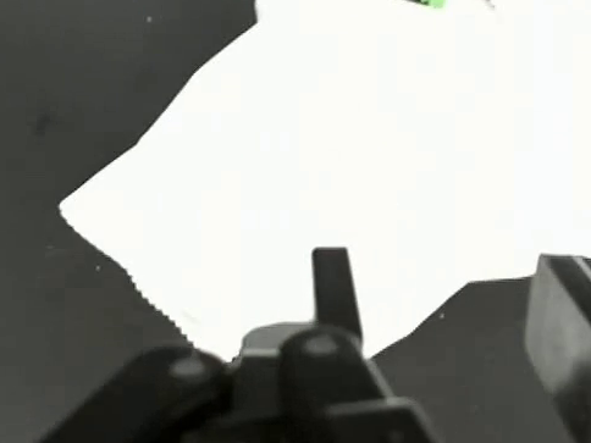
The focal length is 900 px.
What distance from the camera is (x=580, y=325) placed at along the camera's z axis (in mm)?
146

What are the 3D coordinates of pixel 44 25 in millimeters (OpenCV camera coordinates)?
(-85, -67, 302)

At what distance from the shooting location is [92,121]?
1.009 feet

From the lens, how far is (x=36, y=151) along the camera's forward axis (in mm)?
315

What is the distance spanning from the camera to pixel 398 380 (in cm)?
31.0

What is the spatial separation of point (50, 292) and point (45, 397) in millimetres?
42

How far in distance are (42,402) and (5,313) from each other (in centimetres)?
3.7

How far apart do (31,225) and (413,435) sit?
9.80 inches

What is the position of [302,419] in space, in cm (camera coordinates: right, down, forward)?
(0.1, 2.4, 10.9)

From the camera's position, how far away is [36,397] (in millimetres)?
340

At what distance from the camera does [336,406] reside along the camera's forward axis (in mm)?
106

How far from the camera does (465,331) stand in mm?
302

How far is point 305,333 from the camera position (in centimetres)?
12.8

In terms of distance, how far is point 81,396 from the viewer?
336mm

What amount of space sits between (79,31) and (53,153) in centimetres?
4.4

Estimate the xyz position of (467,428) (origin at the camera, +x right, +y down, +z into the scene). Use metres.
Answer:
(0.059, 0.071, 0.311)
